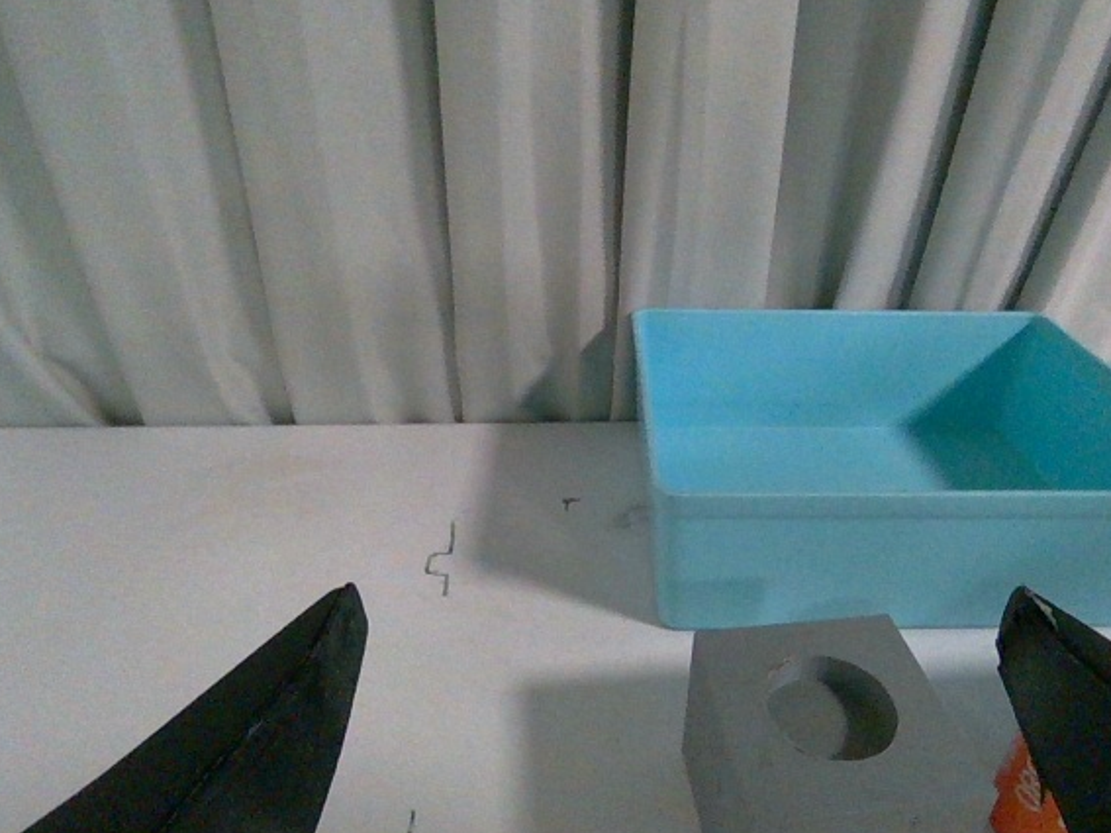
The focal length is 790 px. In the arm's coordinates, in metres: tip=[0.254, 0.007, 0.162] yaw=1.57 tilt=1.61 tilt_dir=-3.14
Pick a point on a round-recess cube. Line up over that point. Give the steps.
Round-recess cube: at (821, 771)
Going straight down, the gripper lands: below the picture
Error right in the picture ≈ 0.078 m
Error up in the picture ≈ 0.110 m
Picture right, in the arm's axes = (cos(yaw), sin(yaw)) = (cos(1.57), sin(1.57)) = (0.001, 1.000)
Picture up, in the arm's axes = (-sin(yaw), cos(yaw)) = (-1.000, 0.001)
Move = error right * picture right + error up * picture up = 0.078 * (0.001, 1.000) + 0.110 * (-1.000, 0.001) = (-0.110, 0.078) m
Goal = tip + move = (0.254, 0.007) + (-0.110, 0.078) = (0.144, 0.085) m
Length of the move = sqrt((-0.110)^2 + 0.078^2) = 0.135 m
Lined up before moving (within 0.02 m)? 0.135 >= 0.02, so no
